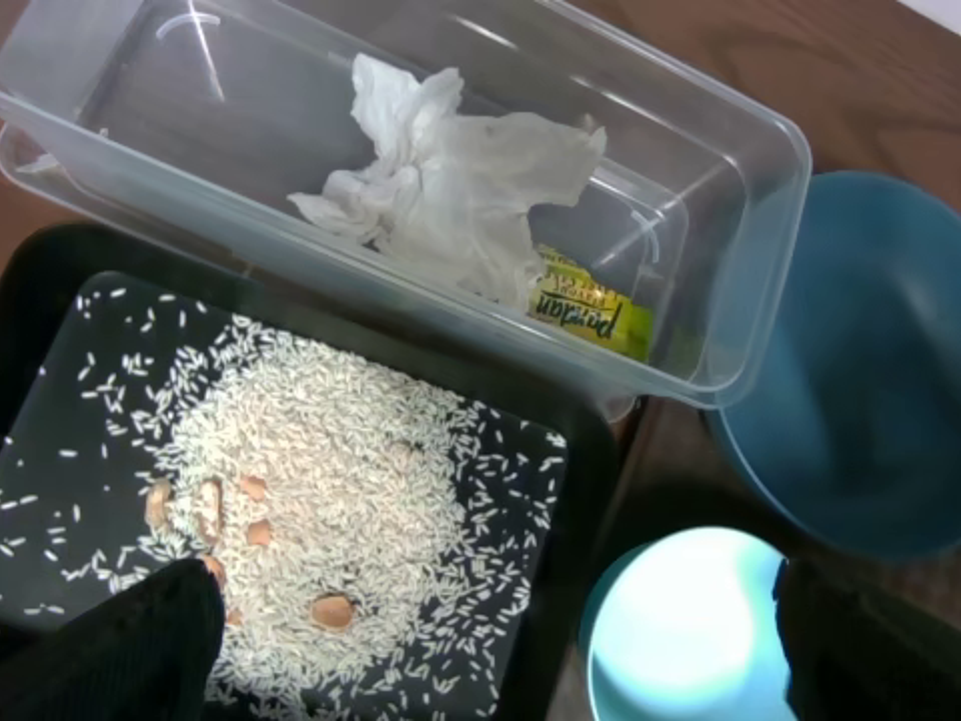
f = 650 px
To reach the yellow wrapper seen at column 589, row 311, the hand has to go right.
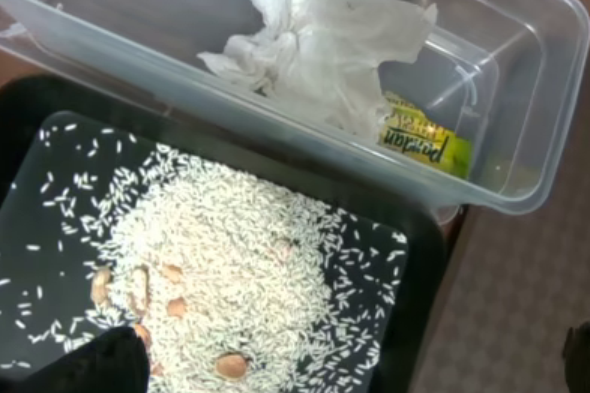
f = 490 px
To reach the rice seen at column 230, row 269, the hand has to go left.
